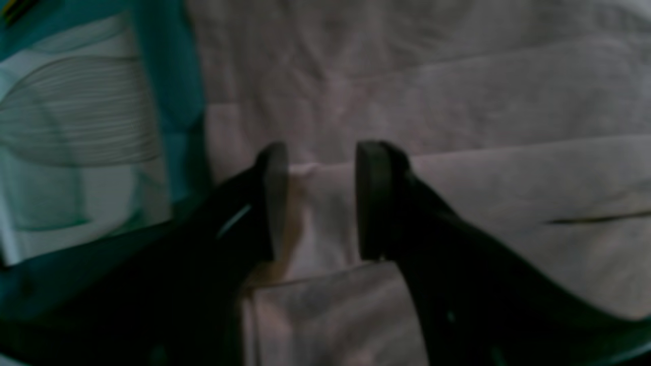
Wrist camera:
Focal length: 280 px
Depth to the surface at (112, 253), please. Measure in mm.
Approx. 155 mm
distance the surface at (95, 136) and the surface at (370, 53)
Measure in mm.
Approx. 163 mm
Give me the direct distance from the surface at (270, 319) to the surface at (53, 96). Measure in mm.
Approx. 176 mm
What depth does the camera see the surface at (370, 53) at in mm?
Approx. 159 mm
